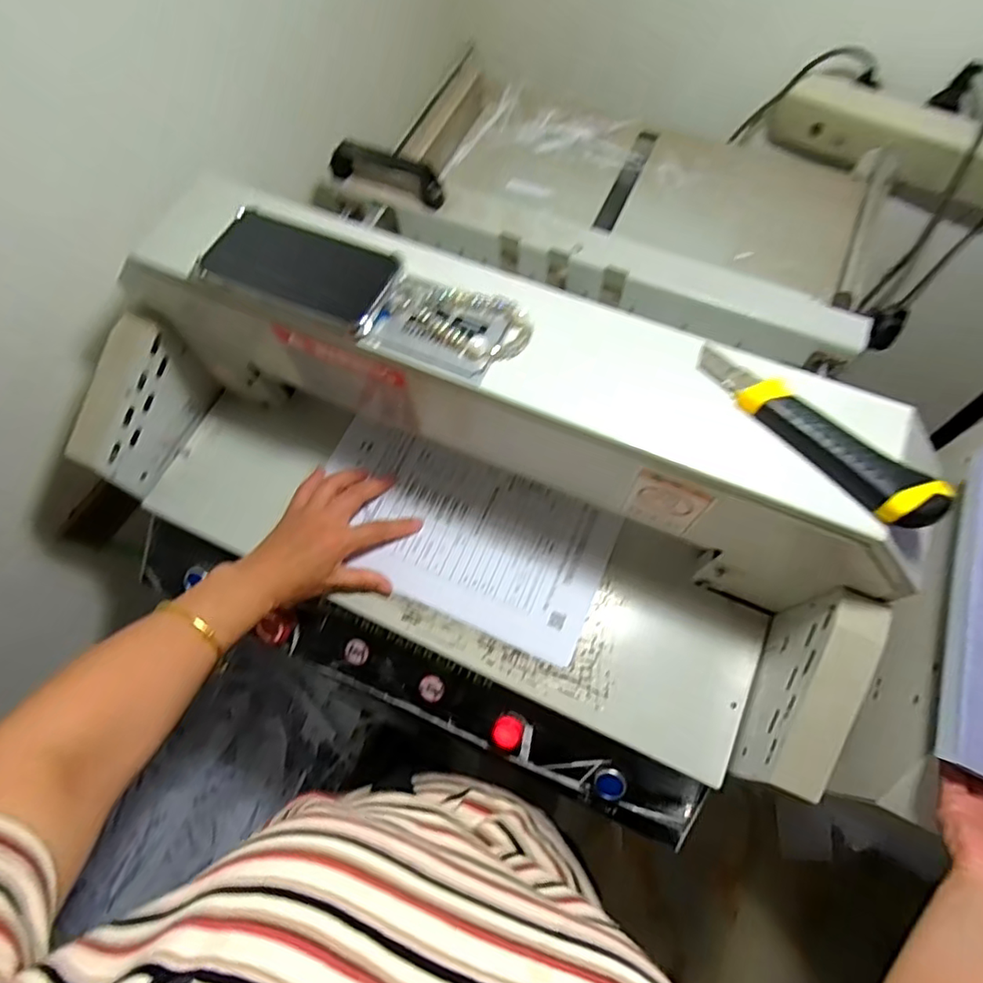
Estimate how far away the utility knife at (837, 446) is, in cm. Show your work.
Edge pixels: (696, 366), (943, 517)
Real size parallel to the image plane ~ 18.5 cm
Size in pixels = sqrt((943 - 696)**2 + (517 - 366)**2) = 289 px
Focal length ~ 580 px
Distance = focal length * real size / size in pixels = 580 * 18.5 / 289 = 37.1 cm
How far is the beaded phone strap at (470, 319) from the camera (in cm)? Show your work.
Edge pixels: (391, 308), (530, 338)
Real size parallel to the image plane ~ 10.3 cm
Size in pixels = sqrt((530 - 391)**2 + (338 - 308)**2) = 142 px
Distance = focal length * real size / size in pixels = 580 * 10.3 / 142 = 42.1 cm
